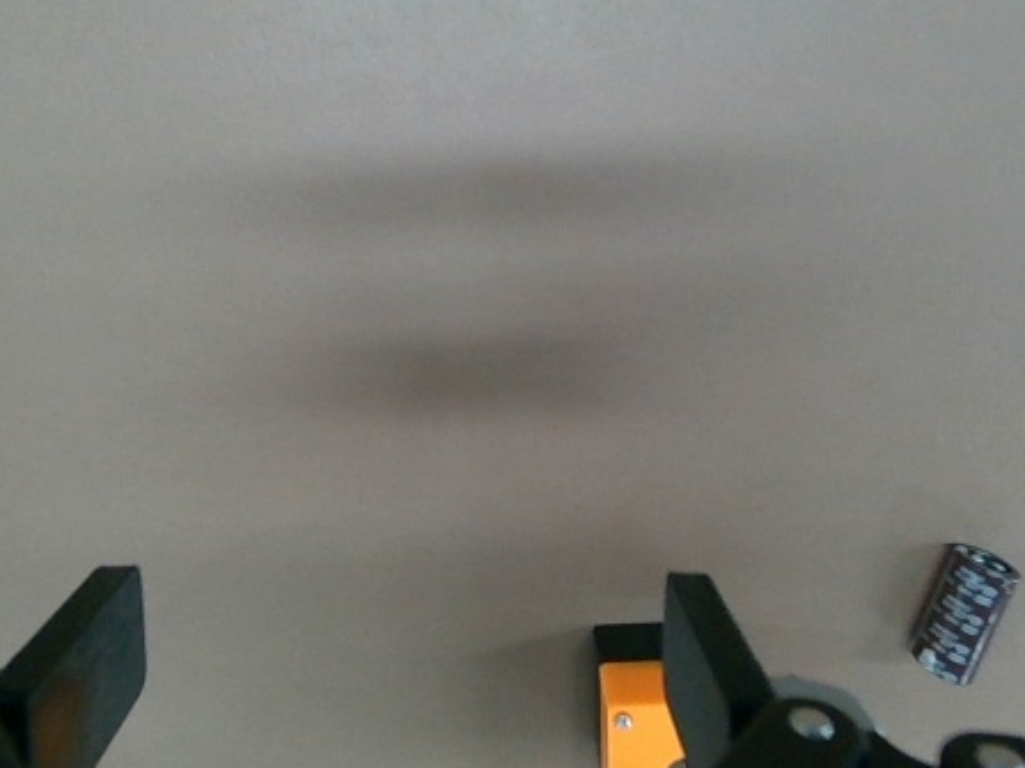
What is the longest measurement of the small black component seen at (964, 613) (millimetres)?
66 mm
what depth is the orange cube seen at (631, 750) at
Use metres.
0.404 m
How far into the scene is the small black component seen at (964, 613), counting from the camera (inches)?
16.8 in
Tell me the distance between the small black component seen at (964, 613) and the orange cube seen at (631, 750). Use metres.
0.176 m
